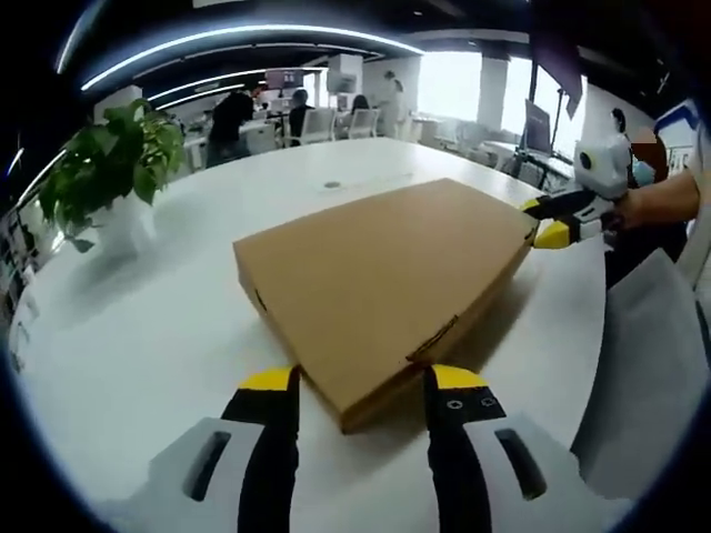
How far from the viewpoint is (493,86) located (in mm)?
3174

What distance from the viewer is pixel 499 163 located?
200.1 cm

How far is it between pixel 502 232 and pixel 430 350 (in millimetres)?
147

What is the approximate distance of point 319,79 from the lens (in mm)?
4678

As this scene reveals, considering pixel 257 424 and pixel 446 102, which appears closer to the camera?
pixel 257 424

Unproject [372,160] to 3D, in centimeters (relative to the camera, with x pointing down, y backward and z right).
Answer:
(-34.9, -73.2, 2.9)

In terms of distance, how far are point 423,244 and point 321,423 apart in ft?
0.513

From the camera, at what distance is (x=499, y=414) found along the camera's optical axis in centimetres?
6.1

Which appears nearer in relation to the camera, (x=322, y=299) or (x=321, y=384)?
(x=321, y=384)

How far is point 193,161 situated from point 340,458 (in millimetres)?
3525

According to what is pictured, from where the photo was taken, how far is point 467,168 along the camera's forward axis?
2.462 ft

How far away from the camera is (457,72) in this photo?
3.547 meters

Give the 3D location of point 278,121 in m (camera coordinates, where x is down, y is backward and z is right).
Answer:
(-2.098, -2.815, -1.254)

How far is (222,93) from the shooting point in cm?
399.9

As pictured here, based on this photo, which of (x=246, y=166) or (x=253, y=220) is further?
(x=246, y=166)

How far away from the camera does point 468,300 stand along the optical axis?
124 millimetres

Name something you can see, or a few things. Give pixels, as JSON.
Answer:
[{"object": "white bench", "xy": [144, 333]}, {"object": "potted plant", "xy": [111, 178]}]

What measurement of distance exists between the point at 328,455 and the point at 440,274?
0.152 m
